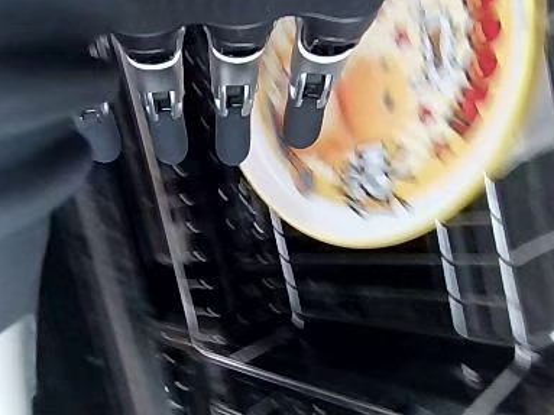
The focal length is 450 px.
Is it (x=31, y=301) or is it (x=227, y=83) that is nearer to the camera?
(x=31, y=301)

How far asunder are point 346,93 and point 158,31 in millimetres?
213

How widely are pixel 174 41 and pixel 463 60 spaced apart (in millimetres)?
173

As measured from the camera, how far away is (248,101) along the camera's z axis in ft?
0.482

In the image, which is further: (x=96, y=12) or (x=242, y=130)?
(x=242, y=130)

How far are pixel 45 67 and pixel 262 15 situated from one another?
41mm

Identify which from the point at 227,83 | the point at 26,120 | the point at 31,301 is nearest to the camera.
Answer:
the point at 26,120

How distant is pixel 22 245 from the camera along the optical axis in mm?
74

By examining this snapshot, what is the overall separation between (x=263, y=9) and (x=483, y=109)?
195 mm

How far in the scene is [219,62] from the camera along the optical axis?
132 mm

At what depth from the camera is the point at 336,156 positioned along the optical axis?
0.293 meters

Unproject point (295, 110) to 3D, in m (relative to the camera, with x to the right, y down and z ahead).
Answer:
(0.006, -0.032, 0.154)

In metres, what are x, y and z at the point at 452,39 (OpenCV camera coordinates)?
(0.086, -0.084, 0.245)

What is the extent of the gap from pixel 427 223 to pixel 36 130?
243 millimetres

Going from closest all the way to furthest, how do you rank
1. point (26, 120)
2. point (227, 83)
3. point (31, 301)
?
1. point (26, 120)
2. point (31, 301)
3. point (227, 83)

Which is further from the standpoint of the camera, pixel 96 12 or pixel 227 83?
pixel 227 83

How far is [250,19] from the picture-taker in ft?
0.265

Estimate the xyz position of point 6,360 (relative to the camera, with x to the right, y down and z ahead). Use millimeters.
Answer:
(-65, 37, 102)

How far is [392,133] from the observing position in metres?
0.273

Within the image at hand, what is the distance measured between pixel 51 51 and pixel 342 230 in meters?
0.259

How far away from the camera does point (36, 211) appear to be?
0.067m

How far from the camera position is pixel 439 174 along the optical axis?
26.5 cm

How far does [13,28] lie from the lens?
4.8 centimetres
